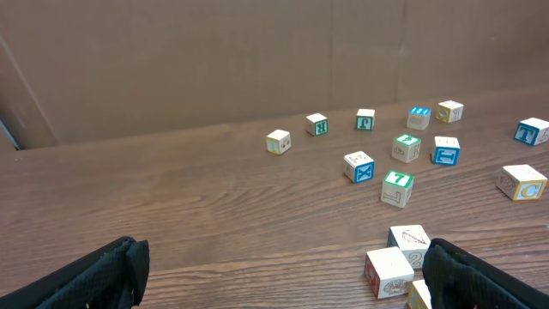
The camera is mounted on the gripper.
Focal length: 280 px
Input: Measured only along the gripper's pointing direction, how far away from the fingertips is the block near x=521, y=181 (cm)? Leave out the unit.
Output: 19.9
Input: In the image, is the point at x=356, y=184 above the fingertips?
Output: yes
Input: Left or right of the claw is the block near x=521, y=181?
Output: right
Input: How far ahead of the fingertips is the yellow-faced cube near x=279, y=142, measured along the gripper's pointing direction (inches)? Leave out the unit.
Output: 14.0
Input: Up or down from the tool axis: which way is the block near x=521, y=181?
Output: down
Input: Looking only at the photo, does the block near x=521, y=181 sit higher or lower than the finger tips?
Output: higher
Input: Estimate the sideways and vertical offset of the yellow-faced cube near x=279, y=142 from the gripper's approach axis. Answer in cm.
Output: 0.6 to the right, then 11.2 down
